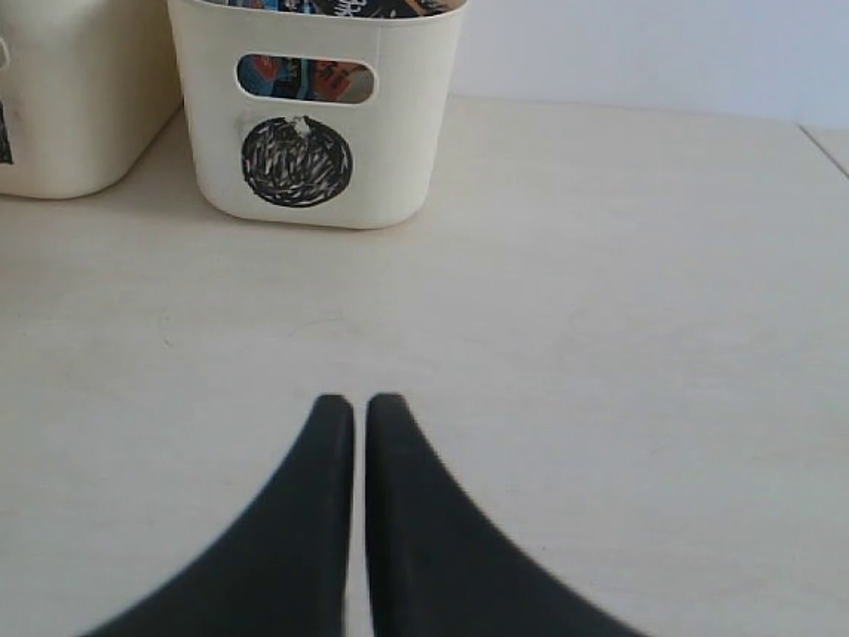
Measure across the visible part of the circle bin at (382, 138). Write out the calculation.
Physical size ~ 15.6 cm
Opposite edges: (181, 76), (450, 76)
Size in the image = 450 - 181 = 269 px
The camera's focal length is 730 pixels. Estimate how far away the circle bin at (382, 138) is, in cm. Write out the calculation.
Distance from the camera = focal length * physical size / size in the image = 730 * 15.6 / 269 = 42.3 cm
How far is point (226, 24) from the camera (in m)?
0.388
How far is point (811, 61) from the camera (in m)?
0.618
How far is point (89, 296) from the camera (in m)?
0.410
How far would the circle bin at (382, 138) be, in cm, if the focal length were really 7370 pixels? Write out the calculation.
Distance from the camera = focal length * physical size / size in the image = 7370 * 15.6 / 269 = 427.4 cm
